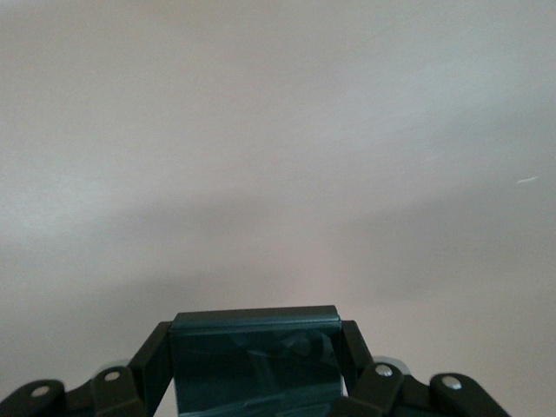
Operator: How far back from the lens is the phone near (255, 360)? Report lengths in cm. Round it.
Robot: 13 centimeters
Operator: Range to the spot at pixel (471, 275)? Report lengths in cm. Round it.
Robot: 35 centimeters
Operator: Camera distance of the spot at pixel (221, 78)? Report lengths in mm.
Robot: 318 millimeters
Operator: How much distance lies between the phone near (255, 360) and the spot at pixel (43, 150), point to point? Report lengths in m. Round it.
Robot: 0.31 meters
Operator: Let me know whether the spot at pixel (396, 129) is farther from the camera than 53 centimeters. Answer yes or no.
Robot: no
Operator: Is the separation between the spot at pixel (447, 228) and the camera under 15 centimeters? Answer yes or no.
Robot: no
